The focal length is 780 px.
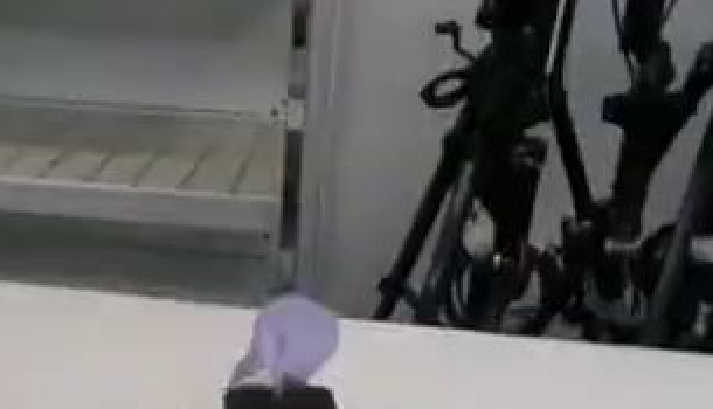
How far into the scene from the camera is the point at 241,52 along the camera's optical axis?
1168mm

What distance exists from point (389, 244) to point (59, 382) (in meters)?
0.969

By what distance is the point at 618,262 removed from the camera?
100.6 cm

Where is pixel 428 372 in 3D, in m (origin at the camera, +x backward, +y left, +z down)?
(-0.427, -0.038, 0.092)

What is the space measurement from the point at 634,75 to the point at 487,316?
320 millimetres

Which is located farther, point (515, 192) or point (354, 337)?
point (515, 192)

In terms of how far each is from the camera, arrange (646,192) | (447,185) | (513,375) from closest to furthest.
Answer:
(513,375) → (646,192) → (447,185)

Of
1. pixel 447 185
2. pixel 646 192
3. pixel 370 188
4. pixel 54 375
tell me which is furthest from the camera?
pixel 370 188

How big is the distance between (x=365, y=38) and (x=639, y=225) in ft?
1.716

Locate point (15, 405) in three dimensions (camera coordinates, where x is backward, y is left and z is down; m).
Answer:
(-0.359, 0.168, 0.099)

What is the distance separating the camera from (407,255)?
1.213m

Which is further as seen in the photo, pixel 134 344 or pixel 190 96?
pixel 190 96

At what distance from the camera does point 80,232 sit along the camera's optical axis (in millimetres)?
1224

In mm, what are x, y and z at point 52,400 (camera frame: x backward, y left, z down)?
(-364, 150, 97)

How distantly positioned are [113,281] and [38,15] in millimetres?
438

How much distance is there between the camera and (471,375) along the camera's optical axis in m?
0.429

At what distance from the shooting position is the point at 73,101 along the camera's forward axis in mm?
1199

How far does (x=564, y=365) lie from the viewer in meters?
0.447

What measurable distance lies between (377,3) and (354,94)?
5.85 inches

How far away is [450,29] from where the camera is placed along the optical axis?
3.316ft

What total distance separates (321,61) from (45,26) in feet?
1.425

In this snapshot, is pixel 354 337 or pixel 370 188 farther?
pixel 370 188

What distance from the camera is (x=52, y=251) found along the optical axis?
123.1 centimetres
